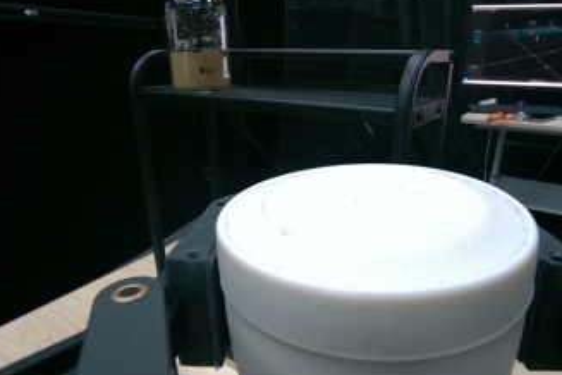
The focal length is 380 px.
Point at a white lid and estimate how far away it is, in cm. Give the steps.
Position in the image: (375, 246)
Edges: (220, 261), (535, 261)
Span in the image = 535 - 220 = 315 px
True span: about 5.4 cm
Depth = focal length * true span / span in the image = 380 * 5.4 / 315 = 6.5 cm
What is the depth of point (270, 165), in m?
2.004
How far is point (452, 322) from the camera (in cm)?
5.5
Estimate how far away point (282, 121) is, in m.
1.910
